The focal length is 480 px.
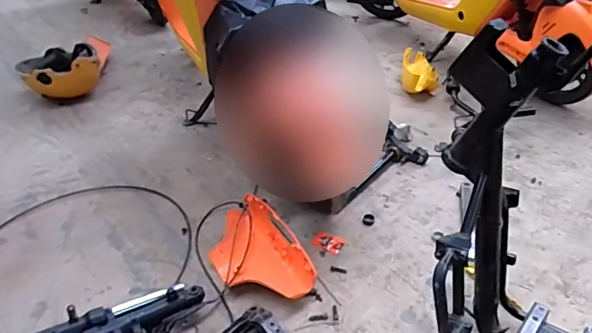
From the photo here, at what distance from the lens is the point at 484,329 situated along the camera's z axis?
82.9 cm

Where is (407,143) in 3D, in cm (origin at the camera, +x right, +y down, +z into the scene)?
(34.5, -7.2, 144.2)

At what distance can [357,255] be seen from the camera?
108.1cm

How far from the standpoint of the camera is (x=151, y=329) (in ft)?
2.892

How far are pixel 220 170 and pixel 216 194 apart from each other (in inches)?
5.01

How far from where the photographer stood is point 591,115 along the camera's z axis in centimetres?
169.5

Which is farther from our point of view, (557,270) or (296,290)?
(557,270)

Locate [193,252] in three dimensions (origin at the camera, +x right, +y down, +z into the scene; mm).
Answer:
(-225, 189, 1073)

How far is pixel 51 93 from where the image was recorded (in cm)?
161.0

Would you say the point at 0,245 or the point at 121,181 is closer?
the point at 0,245

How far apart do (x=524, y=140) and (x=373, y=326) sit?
0.939 m

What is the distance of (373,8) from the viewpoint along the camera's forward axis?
2.629 meters

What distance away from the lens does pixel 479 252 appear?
31.31 inches

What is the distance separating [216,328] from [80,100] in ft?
3.554

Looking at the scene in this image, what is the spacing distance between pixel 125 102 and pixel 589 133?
63.38 inches

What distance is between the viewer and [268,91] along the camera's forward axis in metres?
0.992

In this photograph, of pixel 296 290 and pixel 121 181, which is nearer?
pixel 296 290

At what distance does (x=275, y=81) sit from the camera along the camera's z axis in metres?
0.984

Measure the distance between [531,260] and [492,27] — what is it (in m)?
0.649

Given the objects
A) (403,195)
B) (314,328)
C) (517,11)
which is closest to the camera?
(314,328)

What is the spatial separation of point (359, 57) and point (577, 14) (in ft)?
3.339

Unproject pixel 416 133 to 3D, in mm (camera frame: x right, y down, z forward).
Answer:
(393, -107, 1523)

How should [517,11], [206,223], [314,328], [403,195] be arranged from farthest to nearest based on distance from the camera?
[517,11], [403,195], [206,223], [314,328]
